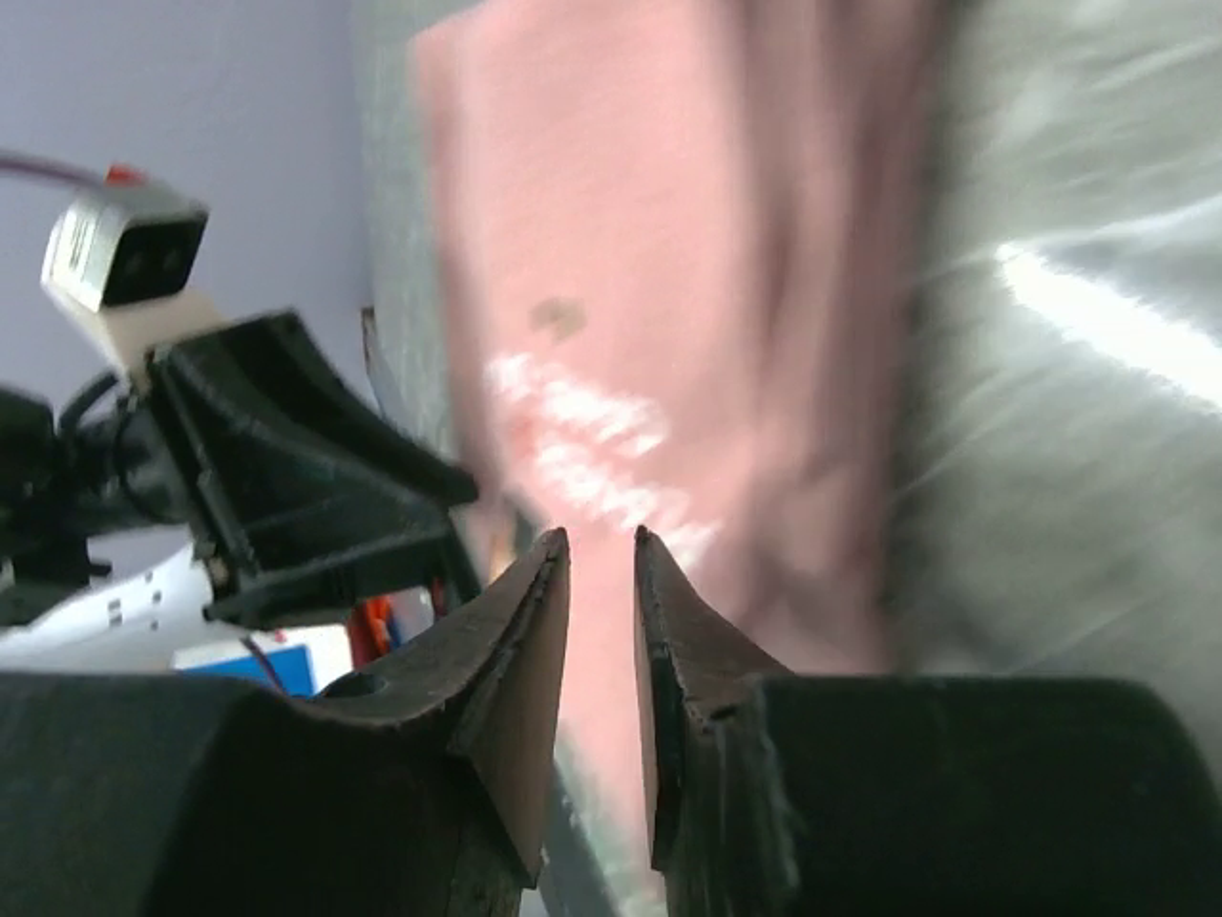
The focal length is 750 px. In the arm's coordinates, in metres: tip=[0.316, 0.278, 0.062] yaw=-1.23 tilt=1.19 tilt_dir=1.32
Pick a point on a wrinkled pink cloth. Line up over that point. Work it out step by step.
Wrinkled pink cloth: at (676, 180)
Going straight down, the gripper lands at: (705, 526)
Error right in the image ≈ -0.014 m
Error up in the image ≈ 0.070 m
Image right, in the arm's axes = (cos(yaw), sin(yaw)) = (cos(-1.23), sin(-1.23)) = (0.334, -0.942)
Image up, in the arm's axes = (-sin(yaw), cos(yaw)) = (0.942, 0.334)
Move = error right × image right + error up × image up = -0.014 × (0.334, -0.942) + 0.070 × (0.942, 0.334) = (0.061, 0.037) m
Target = tip + move = (0.316, 0.278) + (0.061, 0.037) = (0.377, 0.315) m
Distance to move = √(0.061² + 0.037²) = 0.071 m
Lined up before moving (within 0.02 m)? 0.071 ≥ 0.02, so no
